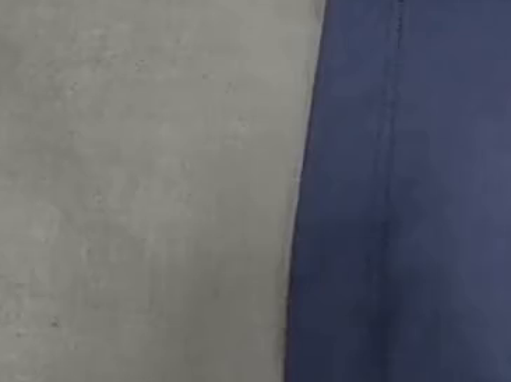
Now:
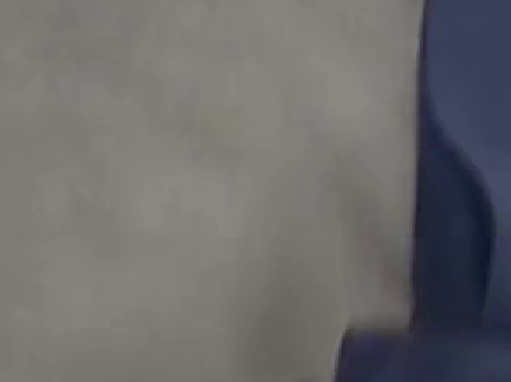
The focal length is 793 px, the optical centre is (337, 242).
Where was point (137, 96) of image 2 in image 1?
out of view
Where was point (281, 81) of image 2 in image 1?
out of view
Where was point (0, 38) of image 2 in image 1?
out of view
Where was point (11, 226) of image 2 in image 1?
out of view
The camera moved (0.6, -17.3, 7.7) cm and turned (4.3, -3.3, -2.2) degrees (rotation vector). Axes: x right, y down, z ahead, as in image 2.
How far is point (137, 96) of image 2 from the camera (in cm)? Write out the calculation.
Same point in image 1: out of view, so can't triangulate
Depth by eye ≈ 22.3 cm
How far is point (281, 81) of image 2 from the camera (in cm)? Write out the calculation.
Same point in image 1: out of view, so can't triangulate
Depth by eye ≈ 22.7 cm
